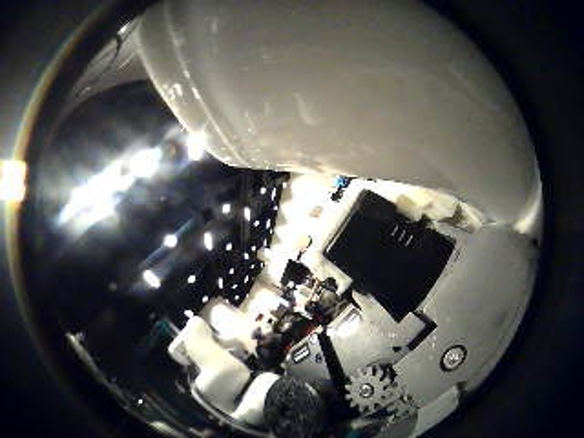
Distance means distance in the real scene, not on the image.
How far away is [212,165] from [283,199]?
400.1 centimetres

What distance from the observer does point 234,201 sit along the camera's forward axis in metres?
4.246

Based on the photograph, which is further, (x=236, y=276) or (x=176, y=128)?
(x=236, y=276)

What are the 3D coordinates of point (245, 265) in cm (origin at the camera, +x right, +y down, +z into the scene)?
(-208.1, 233.0, 609.5)

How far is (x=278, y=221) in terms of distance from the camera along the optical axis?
686.5 centimetres

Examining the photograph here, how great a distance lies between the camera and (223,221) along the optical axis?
13.660 feet

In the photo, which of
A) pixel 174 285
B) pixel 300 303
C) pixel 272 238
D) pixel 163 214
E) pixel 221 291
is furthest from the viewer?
pixel 272 238

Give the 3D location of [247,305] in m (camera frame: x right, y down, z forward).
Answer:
(-2.025, 4.284, 5.686)

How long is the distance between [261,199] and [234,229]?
64.31 inches

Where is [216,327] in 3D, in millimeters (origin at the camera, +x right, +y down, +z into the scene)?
(-2964, 4509, 4114)

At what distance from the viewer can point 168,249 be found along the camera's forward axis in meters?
2.655

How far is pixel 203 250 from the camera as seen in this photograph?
375.1 cm

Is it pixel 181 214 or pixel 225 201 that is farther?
pixel 225 201

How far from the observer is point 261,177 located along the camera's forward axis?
5020 millimetres

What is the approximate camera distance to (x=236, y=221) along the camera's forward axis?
15.516 feet

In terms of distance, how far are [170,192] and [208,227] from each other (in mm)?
1612

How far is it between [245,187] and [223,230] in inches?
64.03

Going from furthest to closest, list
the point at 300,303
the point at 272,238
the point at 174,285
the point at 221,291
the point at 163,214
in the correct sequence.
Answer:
the point at 272,238, the point at 221,291, the point at 174,285, the point at 163,214, the point at 300,303

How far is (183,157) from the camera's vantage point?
225.8 centimetres

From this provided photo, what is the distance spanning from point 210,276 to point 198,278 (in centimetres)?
56.6

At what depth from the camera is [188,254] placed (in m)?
3.268

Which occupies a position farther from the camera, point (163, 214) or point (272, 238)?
point (272, 238)

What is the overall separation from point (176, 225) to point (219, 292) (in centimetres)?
398.5
